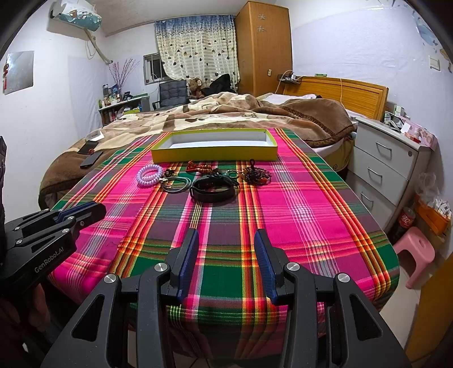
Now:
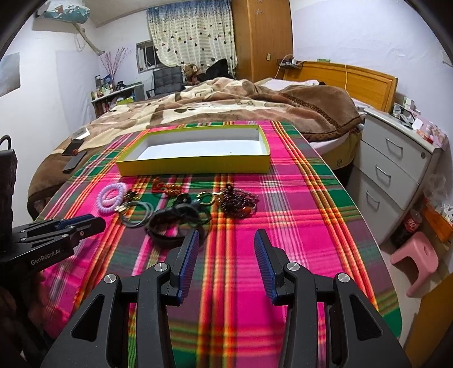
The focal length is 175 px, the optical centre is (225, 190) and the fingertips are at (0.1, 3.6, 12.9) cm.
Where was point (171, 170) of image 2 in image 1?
[199, 158]
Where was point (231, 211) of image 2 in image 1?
[253, 180]
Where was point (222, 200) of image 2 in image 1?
[246, 173]
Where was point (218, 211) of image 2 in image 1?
[243, 181]
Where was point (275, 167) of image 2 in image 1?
[281, 157]
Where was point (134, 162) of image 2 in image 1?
[168, 149]
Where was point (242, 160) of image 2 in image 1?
[255, 149]
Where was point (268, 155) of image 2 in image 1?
[276, 147]
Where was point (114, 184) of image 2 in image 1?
[151, 165]
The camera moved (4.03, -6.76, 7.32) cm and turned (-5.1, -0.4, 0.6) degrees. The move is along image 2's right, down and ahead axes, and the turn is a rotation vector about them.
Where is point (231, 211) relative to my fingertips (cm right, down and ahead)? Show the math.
Same point in image 1: (253, 180)
Lens distortion: small
With the camera's turn undone = (253, 180) rotated by (5.1, 0.4, -0.6) degrees = (254, 164)
Parallax in y = 164 − 211 = -47 px
Pixels from centre = 164 − 190 = -26 px
Depth = (focal length × move down − pixels from centre × move ahead) ÷ parallax = (175 × (-6.76) − (-26) × 7.32) ÷ (-47) = (-1183 − (-190.32)) ÷ (-47) = -992.68 ÷ (-47) = 21.1 cm
Right of the camera = (x − centre x) × depth ÷ focal length = (231 − 225) × 21.1 ÷ 175 = 0.7 cm
Down from the camera = (y − centre y) × depth ÷ focal length = (211 − 190) × 21.1 ÷ 175 = 2.5 cm
Offset = (right, down, depth) − fingertips = (0.7, 2.5, 21.1) − (0.1, 3.6, 12.9) = (0.6, -1.1, 8.2) cm
Would closing now pinch that exact spot? no
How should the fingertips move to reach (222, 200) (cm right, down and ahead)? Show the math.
Same point in image 1: (246, 173)
Lens distortion: small
With the camera's turn undone = (246, 173) rotated by (5.1, 0.4, -0.6) degrees = (247, 157)
Parallax in y = 157 − 200 = -43 px
Pixels from centre = 157 − 190 = -33 px
Depth = (focal length × move down − pixels from centre × move ahead) ÷ parallax = (175 × (-6.76) − (-33) × 7.32) ÷ (-43) = (-1183 − (-241.56)) ÷ (-43) = -941.44 ÷ (-43) = 21.9 cm
Right of the camera = (x − centre x) × depth ÷ focal length = (222 − 225) × 21.9 ÷ 175 = -0.4 cm
Down from the camera = (y − centre y) × depth ÷ focal length = (200 − 190) × 21.9 ÷ 175 = 1.3 cm
Offset = (right, down, depth) − fingertips = (-0.4, 1.3, 21.9) − (0.1, 3.6, 12.9) = (-0.5, -2.3, 9.0) cm
Would closing now pinch that exact spot? no
